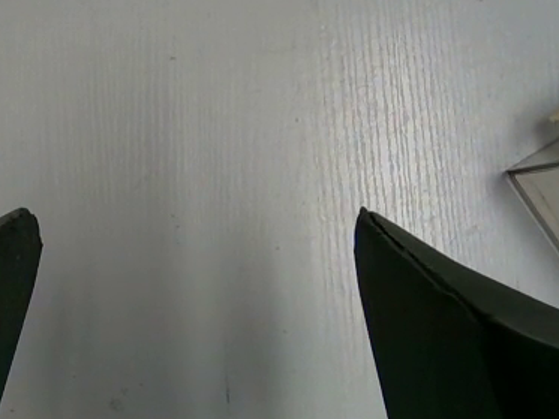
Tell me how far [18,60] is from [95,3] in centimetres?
5.1

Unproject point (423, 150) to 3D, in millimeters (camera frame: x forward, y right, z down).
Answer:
(297, 71, -30)

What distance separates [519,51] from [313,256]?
0.474ft

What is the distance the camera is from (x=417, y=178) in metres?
0.30

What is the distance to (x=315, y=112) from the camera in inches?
11.70

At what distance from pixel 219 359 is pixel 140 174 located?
0.10 m

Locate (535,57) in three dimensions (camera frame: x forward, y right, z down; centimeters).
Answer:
(29.8, 12.7, -7.6)

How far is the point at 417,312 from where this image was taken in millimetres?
111

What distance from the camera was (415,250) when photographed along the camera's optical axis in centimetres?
12.1

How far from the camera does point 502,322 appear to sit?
0.09 metres

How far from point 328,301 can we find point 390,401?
167 millimetres

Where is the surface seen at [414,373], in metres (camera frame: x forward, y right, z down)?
(0.113, 0.024, 0.030)

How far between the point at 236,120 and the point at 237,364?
0.399 feet

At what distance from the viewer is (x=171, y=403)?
0.967ft

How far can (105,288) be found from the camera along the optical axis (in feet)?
0.97

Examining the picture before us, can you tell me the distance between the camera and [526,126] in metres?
0.30

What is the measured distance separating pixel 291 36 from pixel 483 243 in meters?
0.14

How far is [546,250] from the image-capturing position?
298mm
